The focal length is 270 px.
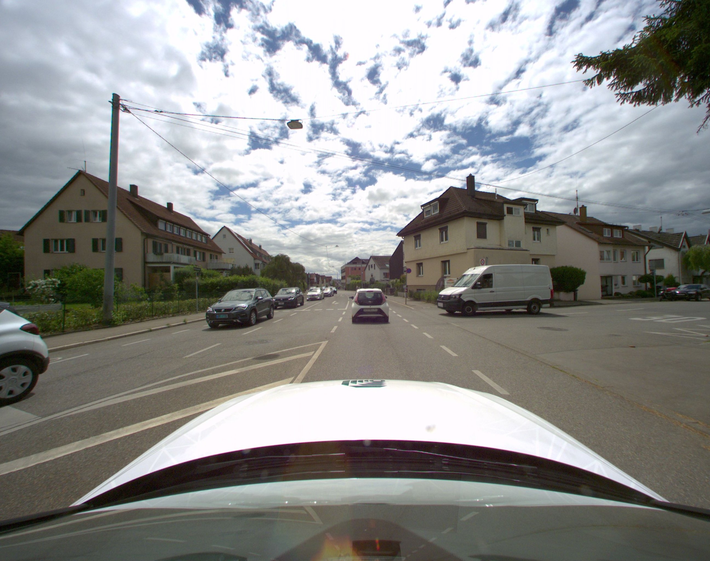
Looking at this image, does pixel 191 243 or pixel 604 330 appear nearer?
pixel 604 330

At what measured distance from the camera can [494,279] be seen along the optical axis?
43.5ft

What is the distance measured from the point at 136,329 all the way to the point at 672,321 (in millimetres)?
21405

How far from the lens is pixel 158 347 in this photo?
6.92 metres

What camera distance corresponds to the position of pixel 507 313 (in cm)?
1380

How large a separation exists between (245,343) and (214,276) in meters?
26.8

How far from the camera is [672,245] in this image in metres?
34.8

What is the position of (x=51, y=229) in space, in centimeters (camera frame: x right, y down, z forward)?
(-2919, -466, 2514)

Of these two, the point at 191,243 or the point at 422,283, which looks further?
the point at 191,243

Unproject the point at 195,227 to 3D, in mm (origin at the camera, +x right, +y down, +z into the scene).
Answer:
(-25869, -7993, 41816)

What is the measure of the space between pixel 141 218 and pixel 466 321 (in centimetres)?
3297

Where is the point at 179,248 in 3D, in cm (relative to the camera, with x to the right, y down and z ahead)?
(-2175, -366, 3193)

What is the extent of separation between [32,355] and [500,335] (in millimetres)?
9731

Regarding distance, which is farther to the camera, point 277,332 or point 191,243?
point 191,243

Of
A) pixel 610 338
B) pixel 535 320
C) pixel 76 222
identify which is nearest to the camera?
pixel 610 338

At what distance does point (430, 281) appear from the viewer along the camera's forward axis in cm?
2522

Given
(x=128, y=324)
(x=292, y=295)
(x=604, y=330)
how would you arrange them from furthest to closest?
(x=292, y=295) → (x=128, y=324) → (x=604, y=330)

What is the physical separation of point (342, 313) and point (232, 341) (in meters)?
8.27

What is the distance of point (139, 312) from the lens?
13271mm

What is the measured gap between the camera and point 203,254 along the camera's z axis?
3709cm

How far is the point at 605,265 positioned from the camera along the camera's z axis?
89.7 feet

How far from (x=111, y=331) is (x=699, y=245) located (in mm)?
64566

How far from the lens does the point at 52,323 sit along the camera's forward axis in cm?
438
